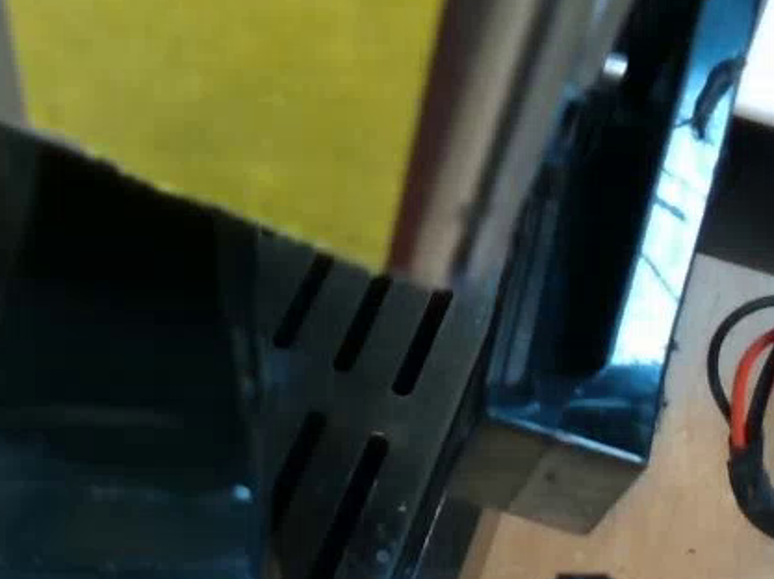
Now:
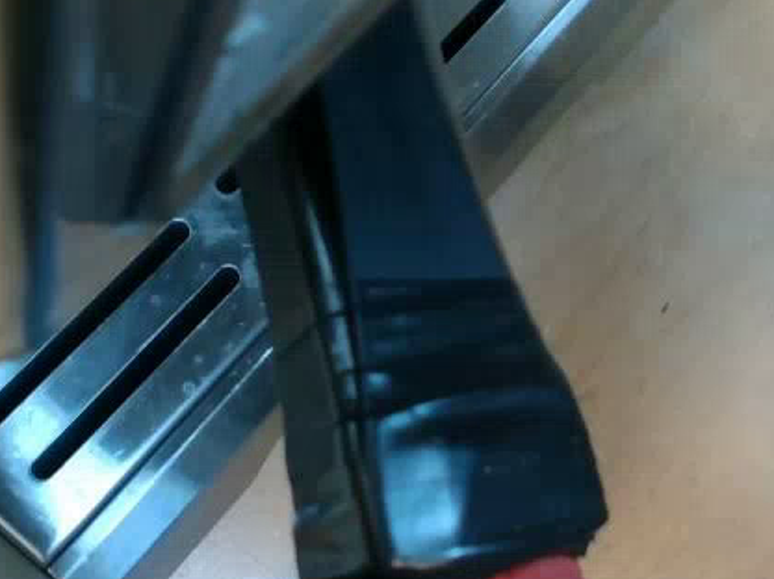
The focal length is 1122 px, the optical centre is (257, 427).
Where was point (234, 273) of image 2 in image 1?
[382, 439]
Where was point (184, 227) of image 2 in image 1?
[319, 416]
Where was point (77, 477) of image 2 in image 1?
out of view
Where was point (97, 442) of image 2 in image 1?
out of view
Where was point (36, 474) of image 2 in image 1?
out of view
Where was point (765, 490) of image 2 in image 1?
out of view
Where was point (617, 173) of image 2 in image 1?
hidden
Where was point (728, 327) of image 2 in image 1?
out of view
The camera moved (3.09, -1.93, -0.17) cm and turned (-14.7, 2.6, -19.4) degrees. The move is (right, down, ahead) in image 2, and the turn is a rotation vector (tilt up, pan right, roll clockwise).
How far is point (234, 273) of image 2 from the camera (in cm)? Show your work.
In image 1: (382, 439)
Lens distortion: small
With the camera's turn undone = (382, 439) rotated by (14.7, -2.6, 19.4) degrees = (372, 185)
Disparity in x = 372 - 234 = 138 px
Pixels from centre = 372 - 257 = 115 px
Depth = (focal length · move right - pixels from centre · move ahead) / disparity = (1122 · 3.09 - 115 · (-0.17)) / 138 = (3466.98 - (-19.55)) / 138 = 3486.53 / 138 = 25.3 cm
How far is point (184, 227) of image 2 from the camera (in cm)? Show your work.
In image 1: (319, 416)
Lens distortion: small
With the camera's turn undone = (319, 416) rotated by (14.7, -2.6, 19.4) degrees = (320, 140)
Disparity in x = 320 - 184 = 136 px
Pixels from centre = 320 - 257 = 63 px
Depth = (focal length · move right - pixels from centre · move ahead) / disparity = (1122 · 3.09 - 63 · (-0.17)) / 136 = (3466.98 - (-10.71)) / 136 = 3477.69 / 136 = 25.6 cm
